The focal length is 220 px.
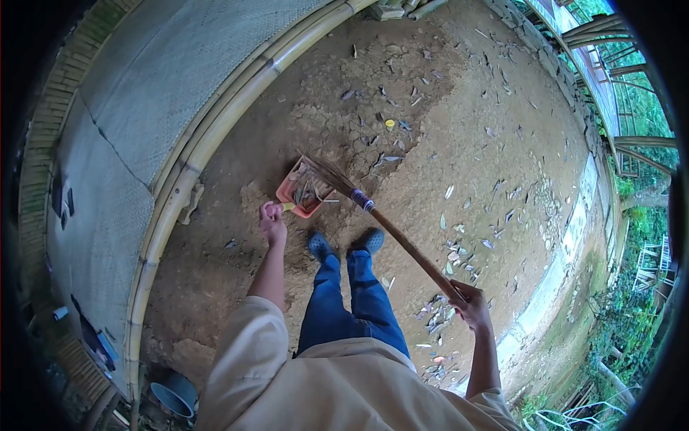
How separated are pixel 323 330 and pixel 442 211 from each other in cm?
111.4

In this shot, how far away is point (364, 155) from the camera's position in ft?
4.165

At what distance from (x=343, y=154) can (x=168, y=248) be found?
134.5cm

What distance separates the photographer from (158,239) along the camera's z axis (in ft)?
1.993

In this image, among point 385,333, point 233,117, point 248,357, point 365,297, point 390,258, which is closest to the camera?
point 248,357

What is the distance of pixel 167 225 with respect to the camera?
0.618 metres

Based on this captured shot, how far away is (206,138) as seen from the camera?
0.592 m

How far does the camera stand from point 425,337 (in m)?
1.520

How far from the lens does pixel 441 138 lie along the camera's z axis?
129.5 cm

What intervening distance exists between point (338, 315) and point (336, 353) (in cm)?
18.6

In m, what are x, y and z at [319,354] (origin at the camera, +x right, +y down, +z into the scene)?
(-0.067, 0.308, 0.440)

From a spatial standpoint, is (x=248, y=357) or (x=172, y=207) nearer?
(x=248, y=357)

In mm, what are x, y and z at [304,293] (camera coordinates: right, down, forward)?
(-272, 453, 1317)

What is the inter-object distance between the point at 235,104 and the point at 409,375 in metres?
0.873

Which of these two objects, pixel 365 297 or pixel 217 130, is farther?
pixel 365 297

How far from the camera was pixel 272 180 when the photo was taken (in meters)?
1.224

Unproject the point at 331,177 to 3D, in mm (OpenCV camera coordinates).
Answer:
(-72, -185, 929)

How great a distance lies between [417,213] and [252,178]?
1033 mm

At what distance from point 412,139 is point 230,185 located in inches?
45.55

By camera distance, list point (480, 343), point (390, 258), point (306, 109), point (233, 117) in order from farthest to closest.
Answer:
point (390, 258) > point (306, 109) > point (233, 117) > point (480, 343)

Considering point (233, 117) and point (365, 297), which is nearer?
point (233, 117)

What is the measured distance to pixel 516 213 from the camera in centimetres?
148.2

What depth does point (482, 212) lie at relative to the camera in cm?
142.3
